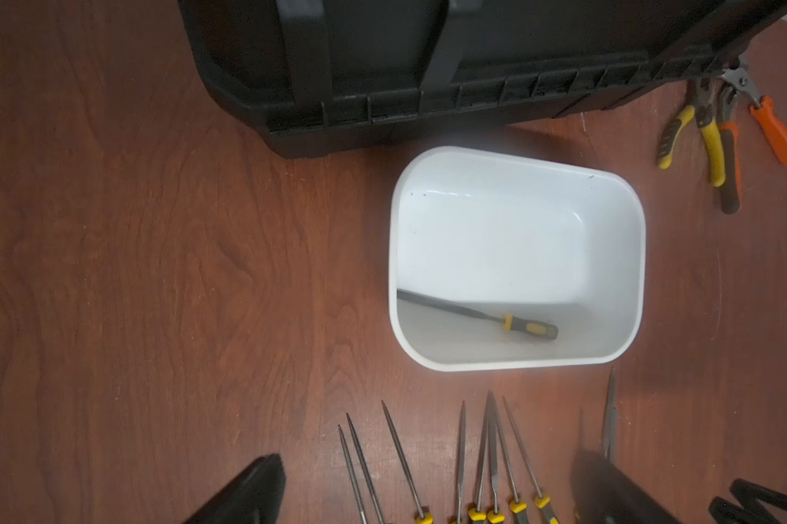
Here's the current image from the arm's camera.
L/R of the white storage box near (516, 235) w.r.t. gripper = right
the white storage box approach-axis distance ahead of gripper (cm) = 25.5
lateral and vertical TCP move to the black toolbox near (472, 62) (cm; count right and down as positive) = [2.5, -11.5]
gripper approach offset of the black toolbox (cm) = 16.3
